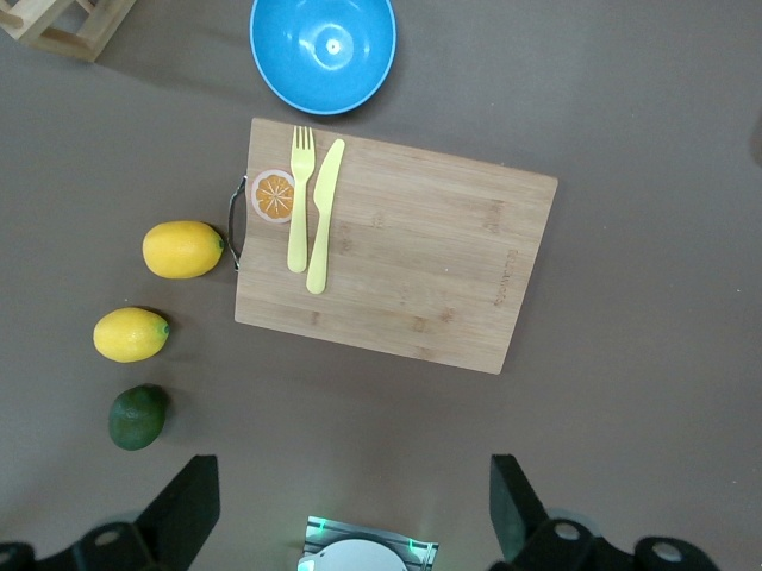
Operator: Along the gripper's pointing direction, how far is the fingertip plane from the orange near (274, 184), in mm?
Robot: Around 348 mm forward.
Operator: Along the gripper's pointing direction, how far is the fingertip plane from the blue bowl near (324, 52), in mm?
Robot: Around 321 mm forward.
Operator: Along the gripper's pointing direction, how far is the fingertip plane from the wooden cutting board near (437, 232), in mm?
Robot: Around 354 mm forward.
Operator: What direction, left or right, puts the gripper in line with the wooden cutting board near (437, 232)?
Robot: The wooden cutting board near (437, 232)? right.
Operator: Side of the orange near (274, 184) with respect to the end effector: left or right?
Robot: I'm going with left.
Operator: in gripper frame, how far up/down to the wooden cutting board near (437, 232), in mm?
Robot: Go 96 mm up.
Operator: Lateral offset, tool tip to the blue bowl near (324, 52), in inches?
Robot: That's 2.0 in left.
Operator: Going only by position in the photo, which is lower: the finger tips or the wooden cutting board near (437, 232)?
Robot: In the photo, the finger tips appear lower than the wooden cutting board near (437, 232).
